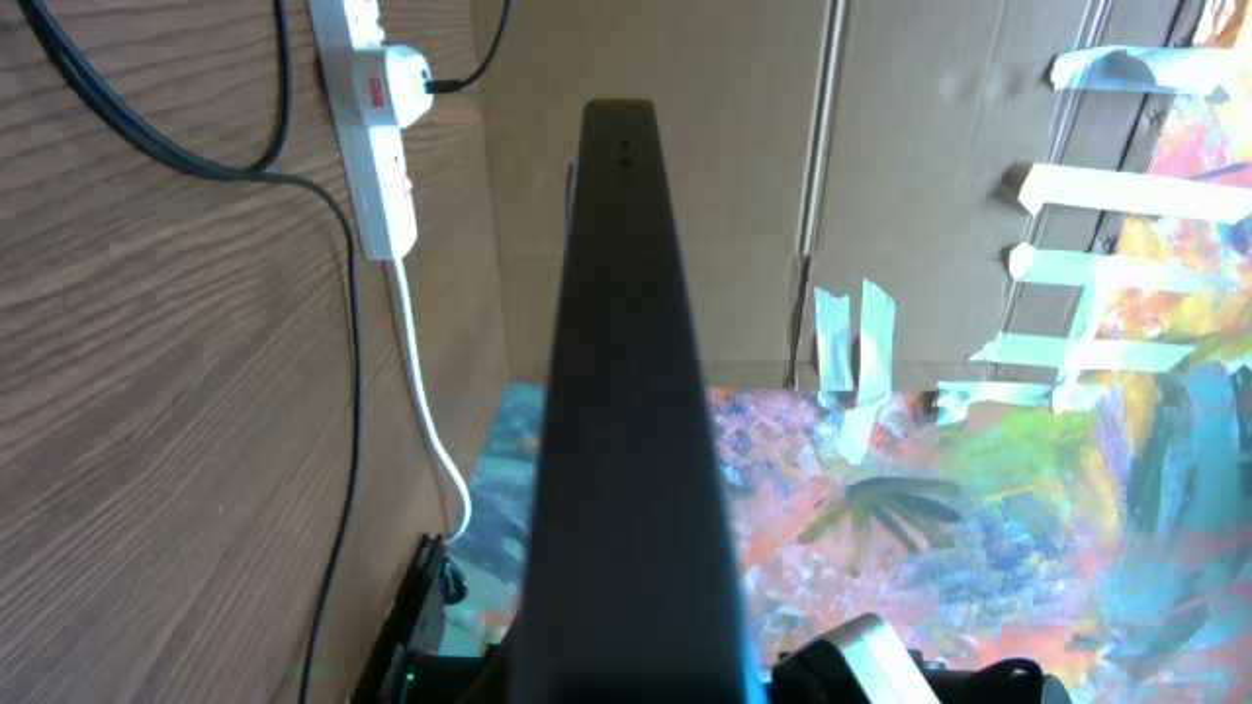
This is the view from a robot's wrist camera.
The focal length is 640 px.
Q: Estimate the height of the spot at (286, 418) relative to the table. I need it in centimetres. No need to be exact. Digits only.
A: 0
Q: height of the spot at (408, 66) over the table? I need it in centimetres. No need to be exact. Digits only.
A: 6
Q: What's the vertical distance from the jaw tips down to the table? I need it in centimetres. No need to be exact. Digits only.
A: 22
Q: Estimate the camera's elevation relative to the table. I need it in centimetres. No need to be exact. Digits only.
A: 22
